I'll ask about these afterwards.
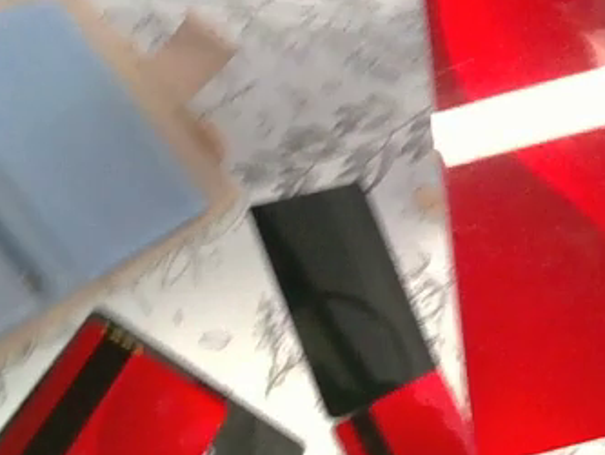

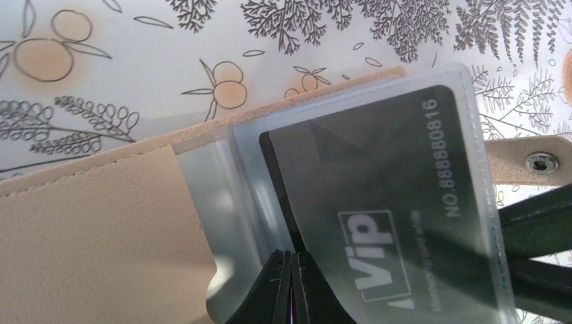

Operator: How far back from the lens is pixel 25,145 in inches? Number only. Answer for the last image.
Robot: 2.8
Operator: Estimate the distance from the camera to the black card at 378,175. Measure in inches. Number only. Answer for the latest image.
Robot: 2.9
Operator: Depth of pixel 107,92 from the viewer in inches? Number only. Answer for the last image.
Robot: 3.1
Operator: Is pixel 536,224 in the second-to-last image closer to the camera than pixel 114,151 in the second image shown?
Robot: No.
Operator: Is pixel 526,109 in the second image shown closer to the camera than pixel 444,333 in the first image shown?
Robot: Yes.
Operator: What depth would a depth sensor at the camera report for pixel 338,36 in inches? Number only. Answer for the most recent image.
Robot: 4.4
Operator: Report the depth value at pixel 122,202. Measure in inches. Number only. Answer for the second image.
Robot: 3.0
